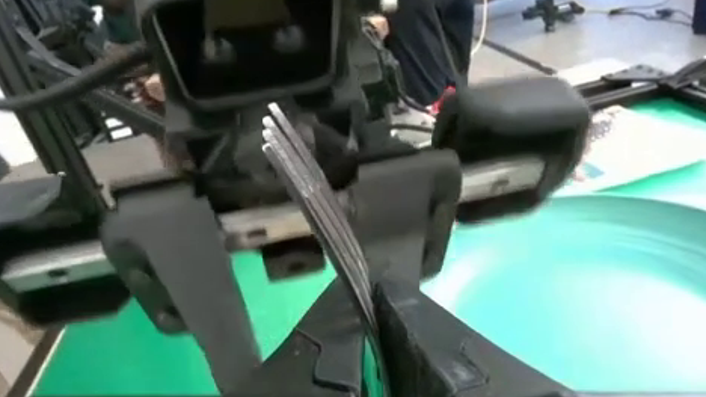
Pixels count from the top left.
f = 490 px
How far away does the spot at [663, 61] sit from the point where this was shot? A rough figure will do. 272 cm
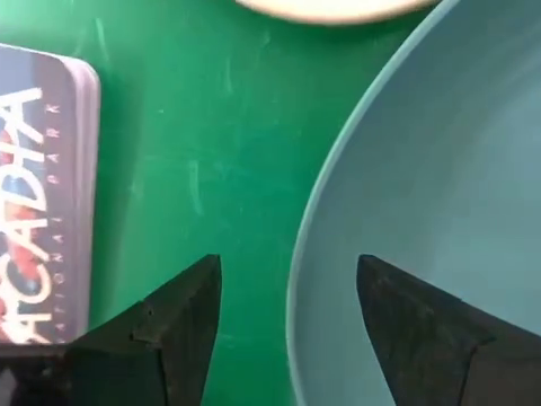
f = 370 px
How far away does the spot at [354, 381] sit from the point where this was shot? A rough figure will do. 16 cm
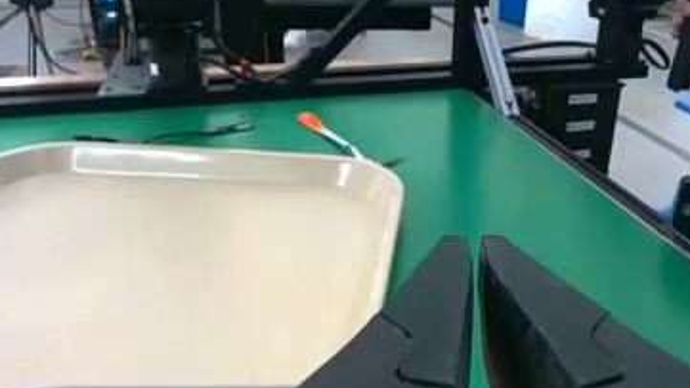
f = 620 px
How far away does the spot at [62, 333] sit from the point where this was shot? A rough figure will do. 36 cm
